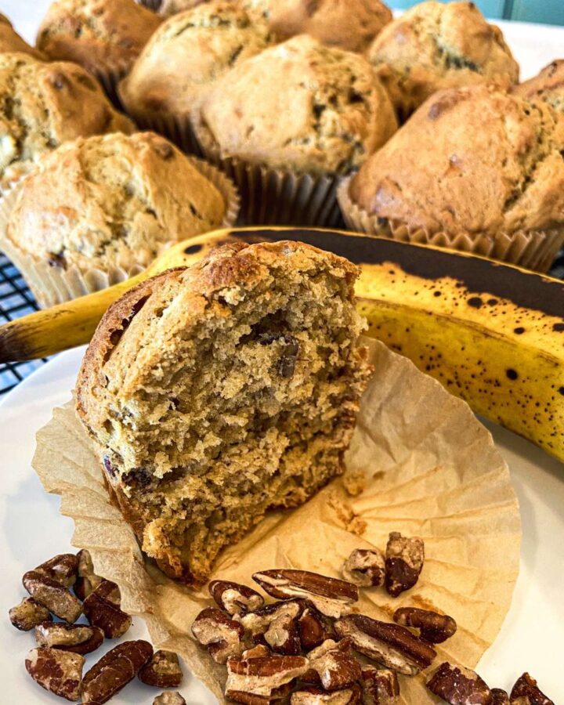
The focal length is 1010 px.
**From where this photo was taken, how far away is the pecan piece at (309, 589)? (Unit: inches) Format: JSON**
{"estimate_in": 8.6}

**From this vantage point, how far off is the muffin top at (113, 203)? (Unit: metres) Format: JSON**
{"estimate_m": 0.301}

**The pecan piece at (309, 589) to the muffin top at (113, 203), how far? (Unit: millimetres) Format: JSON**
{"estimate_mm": 139}

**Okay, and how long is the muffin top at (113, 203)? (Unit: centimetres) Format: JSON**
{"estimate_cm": 6.2}

